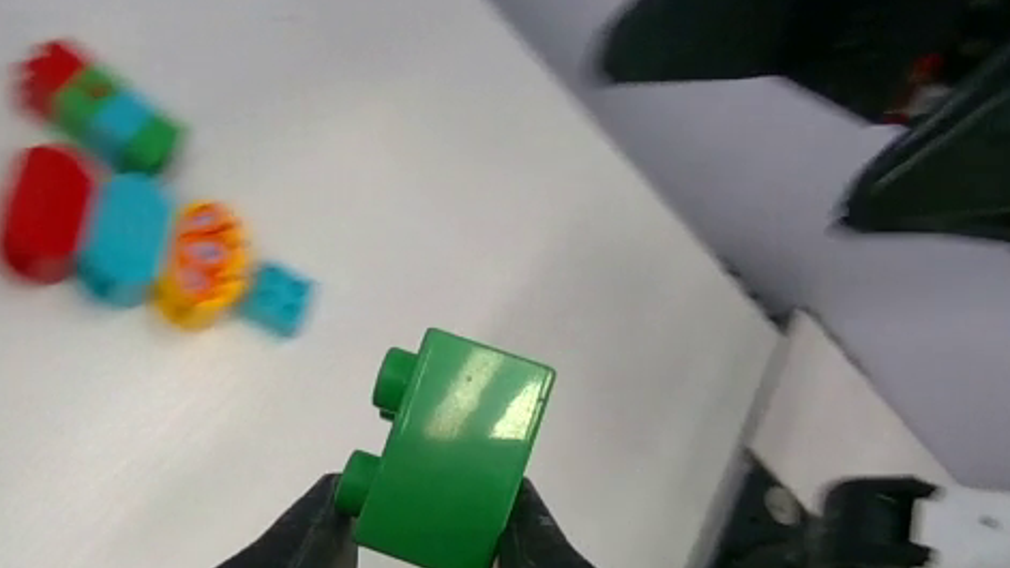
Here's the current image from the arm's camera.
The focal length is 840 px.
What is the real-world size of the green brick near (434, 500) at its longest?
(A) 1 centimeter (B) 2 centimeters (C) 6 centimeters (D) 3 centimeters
(D) 3 centimeters

